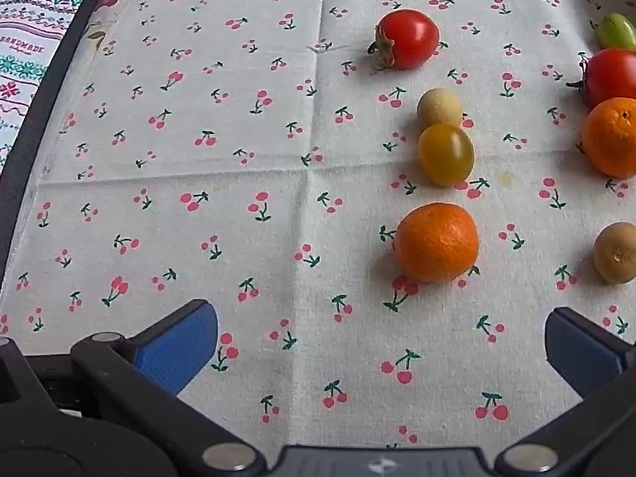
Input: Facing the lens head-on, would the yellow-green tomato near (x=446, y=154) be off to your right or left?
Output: left
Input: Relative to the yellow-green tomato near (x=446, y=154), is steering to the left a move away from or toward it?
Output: away from
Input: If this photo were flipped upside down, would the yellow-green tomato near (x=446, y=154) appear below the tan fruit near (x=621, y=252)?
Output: yes
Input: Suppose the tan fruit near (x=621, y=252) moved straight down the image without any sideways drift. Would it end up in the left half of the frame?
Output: no
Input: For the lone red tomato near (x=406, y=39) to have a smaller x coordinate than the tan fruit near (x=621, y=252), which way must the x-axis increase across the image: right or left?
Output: right
